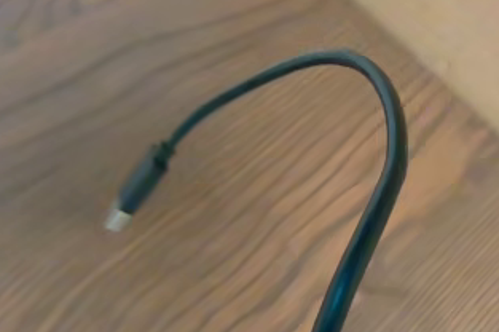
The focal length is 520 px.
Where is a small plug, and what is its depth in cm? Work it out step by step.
Pixel: (150, 169)
Edge pixels: (108, 229), (168, 146)
Span in the image = √((168 - 108)² + (229 - 146)²) = 102 px
Actual span ≈ 6.9 cm
Distance from the camera = focal length × actual span / span in the image = 520 × 6.9 / 102 = 35.2 cm
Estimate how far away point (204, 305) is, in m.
0.316
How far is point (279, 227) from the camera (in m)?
0.345
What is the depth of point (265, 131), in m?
0.371
